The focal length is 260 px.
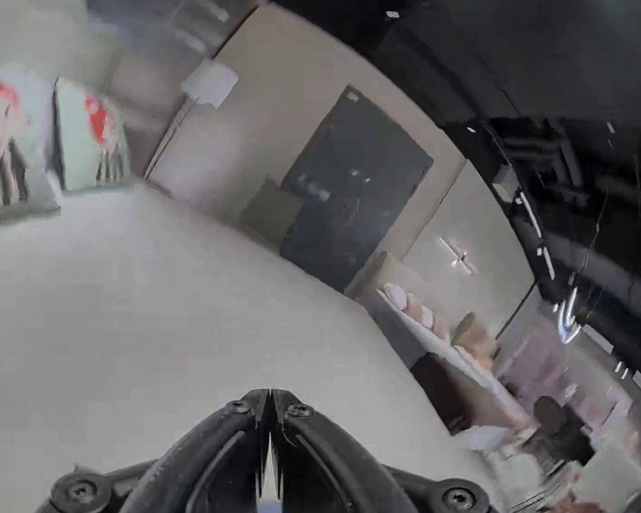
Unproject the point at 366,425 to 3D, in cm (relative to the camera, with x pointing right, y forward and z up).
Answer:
(12.0, 50.0, -37.9)

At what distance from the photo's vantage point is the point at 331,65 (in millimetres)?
2457

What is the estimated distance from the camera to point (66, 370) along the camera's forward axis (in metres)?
0.18

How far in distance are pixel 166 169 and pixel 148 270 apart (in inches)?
92.62

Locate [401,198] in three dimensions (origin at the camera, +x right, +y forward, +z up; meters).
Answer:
(1.045, 3.206, 0.747)

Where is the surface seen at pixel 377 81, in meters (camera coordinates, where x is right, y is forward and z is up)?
(0.758, 2.639, 2.097)

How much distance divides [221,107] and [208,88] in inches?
29.03

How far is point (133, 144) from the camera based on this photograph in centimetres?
167.0

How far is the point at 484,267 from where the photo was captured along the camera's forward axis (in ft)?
13.11

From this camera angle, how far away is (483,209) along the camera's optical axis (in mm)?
3604

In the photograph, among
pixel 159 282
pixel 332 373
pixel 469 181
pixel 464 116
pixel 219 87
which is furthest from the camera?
pixel 469 181

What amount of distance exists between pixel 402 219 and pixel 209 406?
10.923 feet

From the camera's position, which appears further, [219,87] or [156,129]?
[156,129]

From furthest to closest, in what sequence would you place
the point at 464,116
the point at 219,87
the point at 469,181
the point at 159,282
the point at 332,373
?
the point at 469,181 → the point at 464,116 → the point at 219,87 → the point at 332,373 → the point at 159,282

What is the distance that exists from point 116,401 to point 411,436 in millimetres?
702

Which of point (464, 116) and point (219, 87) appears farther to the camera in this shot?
point (464, 116)

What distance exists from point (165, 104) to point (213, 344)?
237.6 centimetres

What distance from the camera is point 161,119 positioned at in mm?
1888

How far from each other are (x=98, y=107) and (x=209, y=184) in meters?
2.00

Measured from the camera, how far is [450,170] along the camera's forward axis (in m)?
3.27

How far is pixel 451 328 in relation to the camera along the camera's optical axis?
4.22 metres

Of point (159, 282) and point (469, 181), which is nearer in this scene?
point (159, 282)

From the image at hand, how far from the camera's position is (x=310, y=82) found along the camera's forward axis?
8.092 ft
